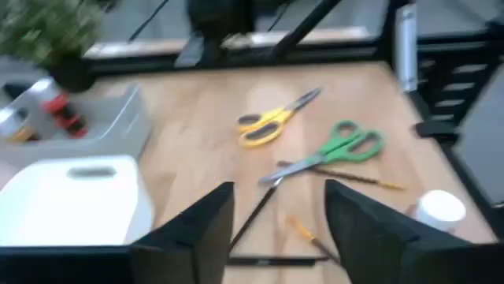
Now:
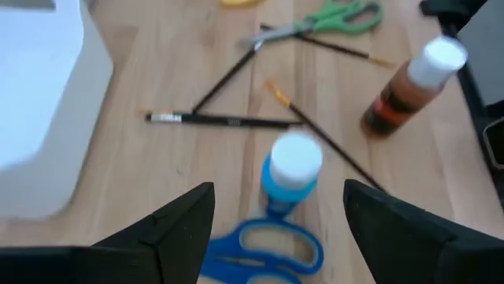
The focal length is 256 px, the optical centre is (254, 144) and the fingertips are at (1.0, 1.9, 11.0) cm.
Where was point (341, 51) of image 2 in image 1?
[352, 180]
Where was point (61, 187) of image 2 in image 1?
out of view
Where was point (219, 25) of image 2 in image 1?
[242, 166]
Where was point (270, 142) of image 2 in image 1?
[299, 281]
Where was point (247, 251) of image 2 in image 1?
out of view
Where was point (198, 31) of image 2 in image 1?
[224, 174]
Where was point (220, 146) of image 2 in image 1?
out of view
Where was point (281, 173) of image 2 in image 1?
out of view
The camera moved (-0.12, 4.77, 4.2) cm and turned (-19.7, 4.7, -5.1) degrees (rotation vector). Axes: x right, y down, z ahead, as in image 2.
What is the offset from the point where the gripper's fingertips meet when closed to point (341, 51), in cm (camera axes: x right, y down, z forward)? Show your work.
Match in image 1: (352, 180)
Lens distortion: small
With the camera's turn undone = (352, 180) rotated by (19.7, -4.7, 5.1) degrees = (329, 99)
Parallax in y = 99 - 51 = 48 px
Pixels from centre = 99 - 144 = -45 px
Depth = (focal length · move down - pixels from centre · move ahead) / parallax = (256 · 4.77 - (-45) · 4.2) / 48 = (1221.12 - (-189)) / 48 = 1410.12 / 48 = 29.4 cm
Right of the camera ≈ 10.1 cm
Down from the camera ≈ -10.8 cm
From the fingertips = (right, down, depth) - fingertips = (10.1, -10.8, 29.4) - (1.0, 1.9, 11.0) = (9.1, -12.7, 18.4) cm
Between the fingers? no
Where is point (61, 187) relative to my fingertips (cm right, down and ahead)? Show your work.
Match in image 1: out of view, so can't triangulate
Estimated depth ≈ 20.3 cm
Right of the camera ≈ -15.5 cm
Down from the camera ≈ 3.4 cm
From the fingertips = (right, down, depth) - fingertips = (-15.5, 3.4, 20.3) - (1.0, 1.9, 11.0) = (-16.5, 1.5, 9.3) cm
Between the fingers? no
